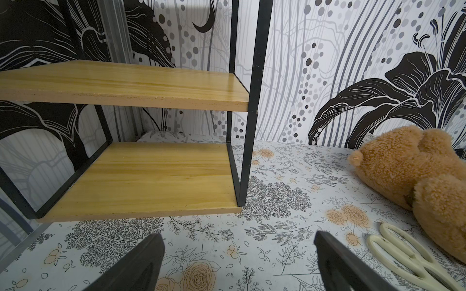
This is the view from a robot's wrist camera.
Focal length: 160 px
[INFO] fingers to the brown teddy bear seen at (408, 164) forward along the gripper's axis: 7.2in
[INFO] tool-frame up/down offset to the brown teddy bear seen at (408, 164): 2.7in down
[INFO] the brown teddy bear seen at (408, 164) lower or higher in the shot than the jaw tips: higher
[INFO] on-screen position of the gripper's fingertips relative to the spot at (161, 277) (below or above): above
